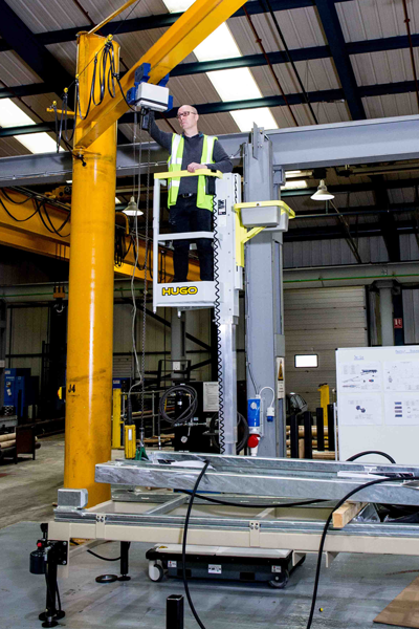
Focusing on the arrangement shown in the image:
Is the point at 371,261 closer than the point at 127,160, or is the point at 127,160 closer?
the point at 127,160

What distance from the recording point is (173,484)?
341 cm

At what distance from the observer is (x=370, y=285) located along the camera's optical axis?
1694 cm

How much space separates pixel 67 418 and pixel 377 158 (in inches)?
167

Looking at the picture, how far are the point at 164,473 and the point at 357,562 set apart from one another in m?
2.78

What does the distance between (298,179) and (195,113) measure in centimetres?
673

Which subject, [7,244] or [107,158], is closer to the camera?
[107,158]

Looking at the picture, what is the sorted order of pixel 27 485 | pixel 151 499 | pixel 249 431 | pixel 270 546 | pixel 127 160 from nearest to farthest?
1. pixel 270 546
2. pixel 151 499
3. pixel 249 431
4. pixel 127 160
5. pixel 27 485

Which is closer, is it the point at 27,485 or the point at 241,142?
the point at 241,142

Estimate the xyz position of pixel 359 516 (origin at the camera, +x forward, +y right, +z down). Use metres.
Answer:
(3.57, 0.89, 1.20)

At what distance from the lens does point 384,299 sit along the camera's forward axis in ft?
53.2

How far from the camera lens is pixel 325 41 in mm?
8523

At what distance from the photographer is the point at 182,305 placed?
4773 millimetres

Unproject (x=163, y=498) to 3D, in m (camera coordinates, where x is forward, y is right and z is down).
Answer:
(4.20, -0.32, 1.28)

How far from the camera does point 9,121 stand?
10.5 meters

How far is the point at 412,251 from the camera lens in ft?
57.0

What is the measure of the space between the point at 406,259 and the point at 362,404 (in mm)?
11862

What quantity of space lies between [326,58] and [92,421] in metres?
6.31

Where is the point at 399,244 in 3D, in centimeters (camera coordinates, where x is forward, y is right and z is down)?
(1741, 550, -201)

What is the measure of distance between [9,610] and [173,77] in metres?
7.61

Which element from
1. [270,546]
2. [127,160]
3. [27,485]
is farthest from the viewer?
[27,485]

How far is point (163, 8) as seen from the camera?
8.00m

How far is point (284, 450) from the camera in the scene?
632 cm
